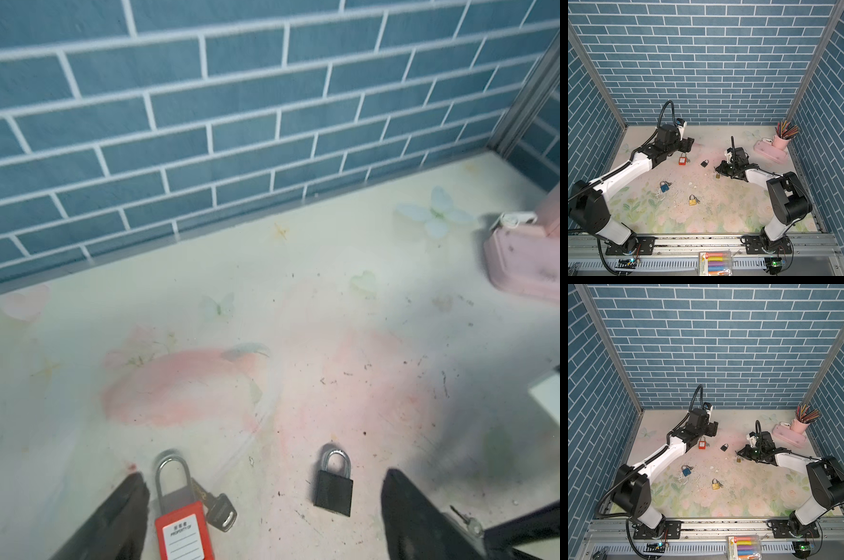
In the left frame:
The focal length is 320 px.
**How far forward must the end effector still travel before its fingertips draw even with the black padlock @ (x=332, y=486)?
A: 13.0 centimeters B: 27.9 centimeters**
A

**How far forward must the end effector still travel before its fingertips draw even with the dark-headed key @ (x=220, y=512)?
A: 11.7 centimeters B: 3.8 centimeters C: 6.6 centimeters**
A

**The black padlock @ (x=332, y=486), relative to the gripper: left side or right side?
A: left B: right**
B

